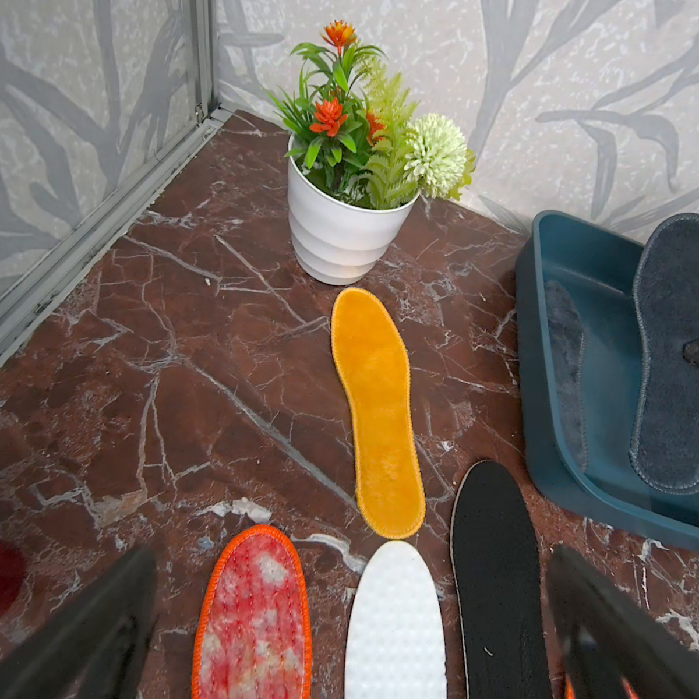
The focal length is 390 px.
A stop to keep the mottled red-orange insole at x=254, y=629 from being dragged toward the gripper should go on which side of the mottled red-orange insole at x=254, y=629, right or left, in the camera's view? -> Right.
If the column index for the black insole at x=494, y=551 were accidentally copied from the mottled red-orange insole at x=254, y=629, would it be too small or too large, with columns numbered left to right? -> Too small.
